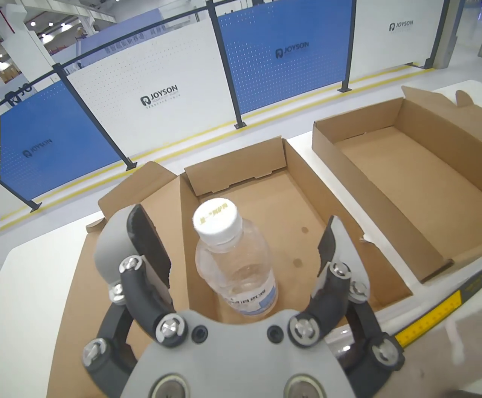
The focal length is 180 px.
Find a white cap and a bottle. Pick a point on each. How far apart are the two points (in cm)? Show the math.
White cap: pixel (216, 220), depth ≈ 11.2 cm
Bottle: pixel (233, 254), depth ≈ 12.7 cm
Difference in the image plane ≈ 2.7 cm
Depth difference = 12.7 − 11.2 = 1.5 cm
Total distance = √(difference in the image plane² + depth difference²) = √(2.7² + 1.5²) = 3.1 cm
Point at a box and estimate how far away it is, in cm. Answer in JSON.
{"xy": [407, 158], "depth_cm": 33.5}
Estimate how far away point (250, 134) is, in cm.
206.9
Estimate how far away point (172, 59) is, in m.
1.69
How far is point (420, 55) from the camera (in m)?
2.14
